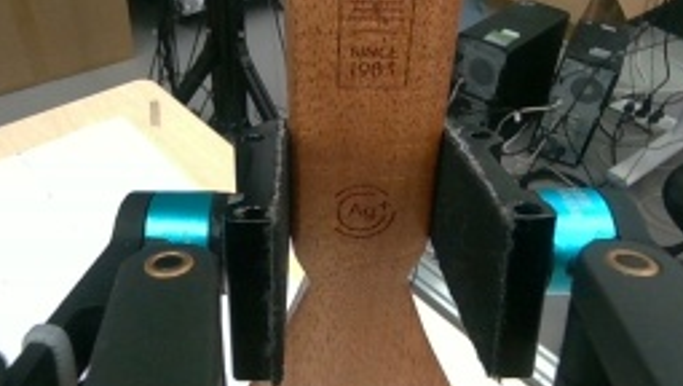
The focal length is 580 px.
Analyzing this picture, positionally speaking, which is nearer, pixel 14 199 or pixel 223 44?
pixel 14 199

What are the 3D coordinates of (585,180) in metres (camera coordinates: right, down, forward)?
(0.714, -0.039, 1.765)

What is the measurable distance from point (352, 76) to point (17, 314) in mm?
522

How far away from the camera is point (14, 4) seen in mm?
1751

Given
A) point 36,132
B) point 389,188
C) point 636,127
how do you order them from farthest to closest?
1. point 636,127
2. point 36,132
3. point 389,188

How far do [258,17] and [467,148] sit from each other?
260.3 cm

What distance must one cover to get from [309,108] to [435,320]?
1.575 ft

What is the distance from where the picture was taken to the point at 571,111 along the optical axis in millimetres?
1704

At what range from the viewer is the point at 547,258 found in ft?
0.252

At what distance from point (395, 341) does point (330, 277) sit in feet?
0.063

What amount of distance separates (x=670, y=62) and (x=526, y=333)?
2.687 m

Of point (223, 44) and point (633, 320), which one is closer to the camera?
point (633, 320)

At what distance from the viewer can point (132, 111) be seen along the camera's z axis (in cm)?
77.8

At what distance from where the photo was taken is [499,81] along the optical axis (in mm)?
1649

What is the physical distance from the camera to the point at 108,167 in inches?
26.27

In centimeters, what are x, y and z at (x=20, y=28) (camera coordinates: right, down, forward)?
(-105.3, -53.8, 179.8)

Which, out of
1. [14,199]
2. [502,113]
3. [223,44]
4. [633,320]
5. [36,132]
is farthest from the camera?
[502,113]

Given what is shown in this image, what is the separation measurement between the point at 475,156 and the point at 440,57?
0.016 m

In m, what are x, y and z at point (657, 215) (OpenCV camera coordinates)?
(0.869, 0.060, 1.672)

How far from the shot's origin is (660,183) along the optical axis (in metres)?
1.779

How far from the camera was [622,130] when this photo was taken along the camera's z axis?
198.3 centimetres

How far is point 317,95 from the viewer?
3.60 inches
